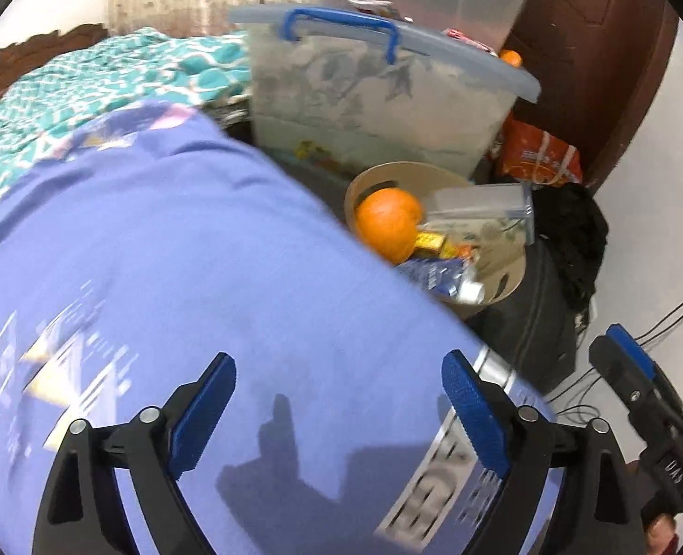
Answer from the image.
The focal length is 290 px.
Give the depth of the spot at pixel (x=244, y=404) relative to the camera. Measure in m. 0.147
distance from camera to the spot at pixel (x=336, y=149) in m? 0.414
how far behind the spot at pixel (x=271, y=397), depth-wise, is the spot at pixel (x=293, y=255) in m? 0.059
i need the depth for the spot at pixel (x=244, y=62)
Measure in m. 0.496
